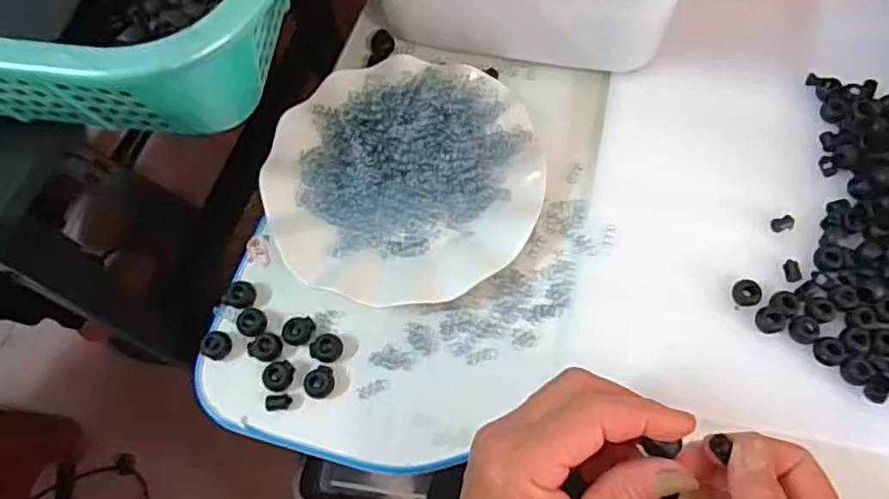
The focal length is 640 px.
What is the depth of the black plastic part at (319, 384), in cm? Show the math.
Endpoints: (319, 365), (319, 399)
Actual size ≈ 2.0 cm
Size in pixels = 399 − 365 = 34 px
Depth = focal length × actual size / size in pixels = 640 × 2.0 / 34 = 37.6 cm
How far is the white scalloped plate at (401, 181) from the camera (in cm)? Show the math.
Endpoints: (258, 181), (546, 181)
Actual size ≈ 19.5 cm
Size in pixels = 546 − 258 = 288 px
Depth = focal length × actual size / size in pixels = 640 × 19.5 / 288 = 43.3 cm
